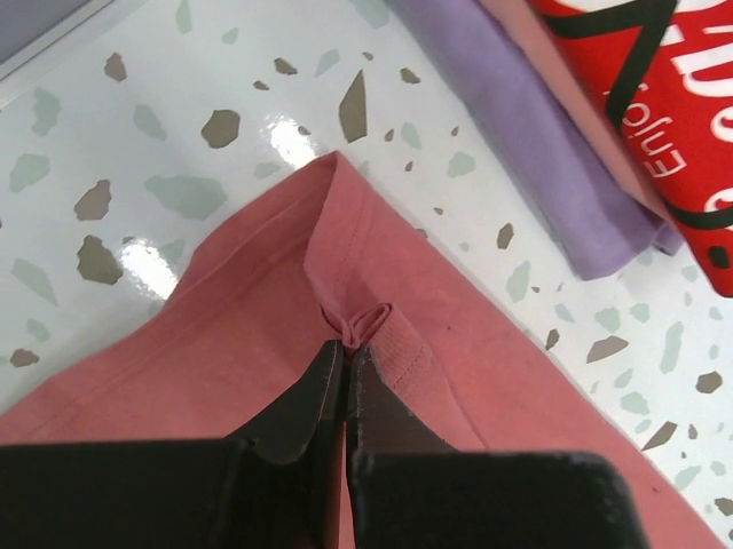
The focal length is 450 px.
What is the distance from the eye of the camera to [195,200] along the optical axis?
0.202 meters

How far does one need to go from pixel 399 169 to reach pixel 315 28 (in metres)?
0.074

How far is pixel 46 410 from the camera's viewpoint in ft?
0.643

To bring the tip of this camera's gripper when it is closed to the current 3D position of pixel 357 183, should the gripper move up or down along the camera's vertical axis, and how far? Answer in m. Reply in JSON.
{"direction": "up", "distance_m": 0.068}

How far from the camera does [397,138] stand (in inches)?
8.46

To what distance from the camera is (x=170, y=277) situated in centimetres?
20.5

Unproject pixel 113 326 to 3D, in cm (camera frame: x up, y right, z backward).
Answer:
(-2.2, -11.9, -20.3)

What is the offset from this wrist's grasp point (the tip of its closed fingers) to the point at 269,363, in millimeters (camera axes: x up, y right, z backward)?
(-16, -42, -66)

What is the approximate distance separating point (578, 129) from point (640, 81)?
0.043 meters

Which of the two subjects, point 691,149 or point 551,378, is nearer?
point 691,149

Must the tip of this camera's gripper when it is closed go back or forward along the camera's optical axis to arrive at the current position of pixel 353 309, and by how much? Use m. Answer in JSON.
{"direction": "forward", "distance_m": 0.067}

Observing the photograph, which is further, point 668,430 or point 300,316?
point 668,430

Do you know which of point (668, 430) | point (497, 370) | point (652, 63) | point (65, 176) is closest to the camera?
point (652, 63)

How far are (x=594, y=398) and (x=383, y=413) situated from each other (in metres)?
0.220

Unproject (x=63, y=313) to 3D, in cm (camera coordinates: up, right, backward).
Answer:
(-1.6, -14.0, -19.9)

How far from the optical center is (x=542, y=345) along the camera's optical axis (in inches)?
9.74

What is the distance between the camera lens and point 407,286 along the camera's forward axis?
22.3 cm

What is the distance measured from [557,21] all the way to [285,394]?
15.8cm

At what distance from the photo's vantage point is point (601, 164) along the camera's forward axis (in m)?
0.209

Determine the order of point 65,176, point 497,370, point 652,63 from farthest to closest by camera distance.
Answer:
point 497,370
point 65,176
point 652,63

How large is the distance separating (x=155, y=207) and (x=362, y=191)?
0.308ft

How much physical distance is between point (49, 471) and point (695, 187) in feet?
0.681

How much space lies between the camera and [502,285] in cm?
23.7

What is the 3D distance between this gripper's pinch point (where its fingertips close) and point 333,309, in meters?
0.062

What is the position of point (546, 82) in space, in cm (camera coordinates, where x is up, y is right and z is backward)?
(8.3, 7.3, -18.8)

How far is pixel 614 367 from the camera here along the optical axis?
259 millimetres
